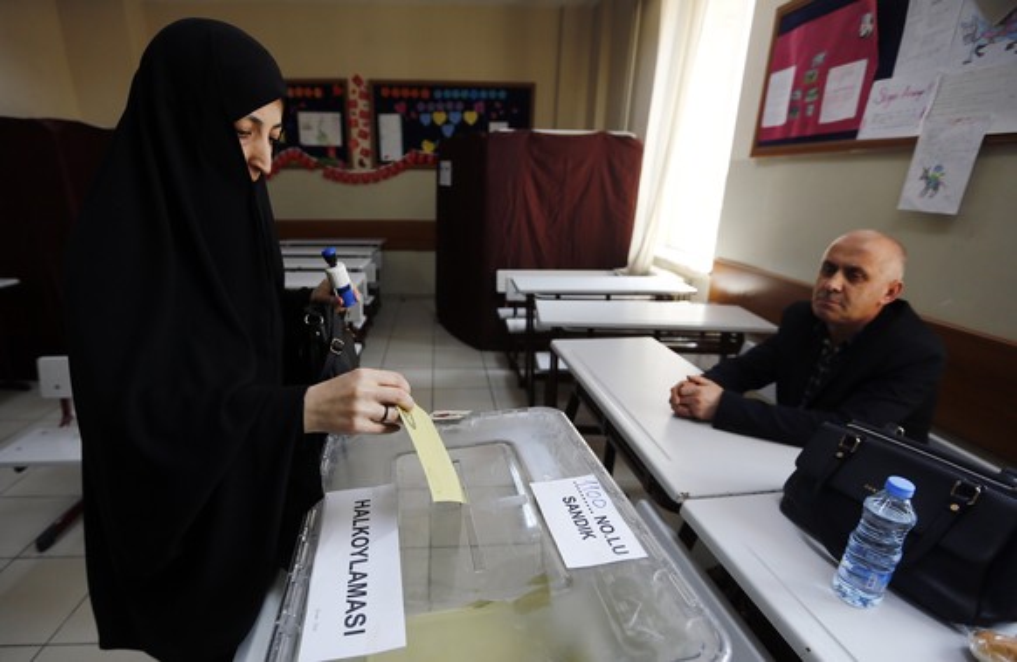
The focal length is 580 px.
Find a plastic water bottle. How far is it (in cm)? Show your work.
Location: (876, 544)
Endpoints: (851, 605), (904, 479)
Apparent size = sqrt((904 - 851)**2 + (605 - 479)**2) = 137 px
True size ~ 19.9 cm
Distance from the camera = focal length * true size / apparent size = 580 * 19.9 / 137 = 84.2 cm
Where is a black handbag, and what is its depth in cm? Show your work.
Location: (324, 344)
Endpoints: (324, 304), (324, 379)
Apparent size = 379 - 304 = 75 px
True size ~ 14.4 cm
Distance from the camera = focal length * true size / apparent size = 580 * 14.4 / 75 = 111.4 cm
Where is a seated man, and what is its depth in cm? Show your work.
Location: (832, 357)
Endpoints: (685, 416), (913, 311)
Apparent size = sqrt((913 - 685)**2 + (416 - 311)**2) = 251 px
True size ~ 59.9 cm
Distance from the camera = focal length * true size / apparent size = 580 * 59.9 / 251 = 138.4 cm
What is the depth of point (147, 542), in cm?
85.6
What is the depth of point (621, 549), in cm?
84.5
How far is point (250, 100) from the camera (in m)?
0.917
